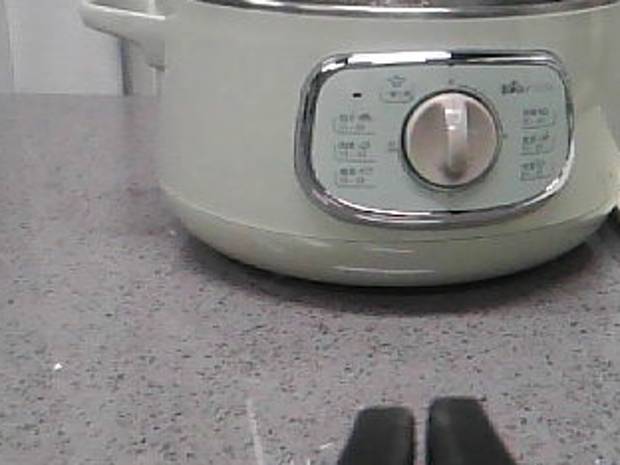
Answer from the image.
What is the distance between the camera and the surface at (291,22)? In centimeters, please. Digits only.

40.6

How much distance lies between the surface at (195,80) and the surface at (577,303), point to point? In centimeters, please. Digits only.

20.2

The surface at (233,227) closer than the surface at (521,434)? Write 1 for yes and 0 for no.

0

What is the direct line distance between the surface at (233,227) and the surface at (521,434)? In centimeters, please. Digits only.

16.7

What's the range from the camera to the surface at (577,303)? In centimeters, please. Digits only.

44.9

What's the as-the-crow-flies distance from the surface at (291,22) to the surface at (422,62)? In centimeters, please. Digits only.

5.7

